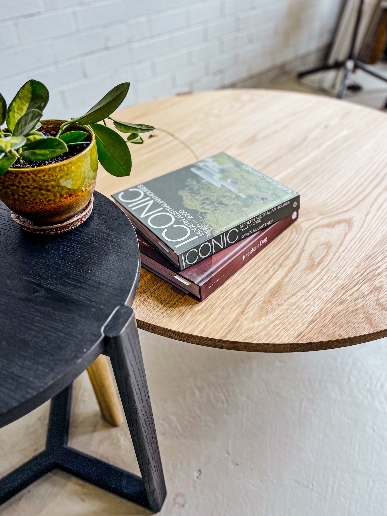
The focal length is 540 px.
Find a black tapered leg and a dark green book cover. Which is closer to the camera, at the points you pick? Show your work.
Black tapered leg: pixel (136, 401), depth ≈ 78.0 cm
Dark green book cover: pixel (205, 208), depth ≈ 92.3 cm
Comparison: 78.0 < 92.3
Answer: black tapered leg
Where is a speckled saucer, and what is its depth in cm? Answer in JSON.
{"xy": [56, 226], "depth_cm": 80.8}
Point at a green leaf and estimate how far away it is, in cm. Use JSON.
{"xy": [105, 104], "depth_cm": 76.3}
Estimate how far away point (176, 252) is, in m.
0.821
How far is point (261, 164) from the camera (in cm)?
119.5
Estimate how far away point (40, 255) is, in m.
0.789
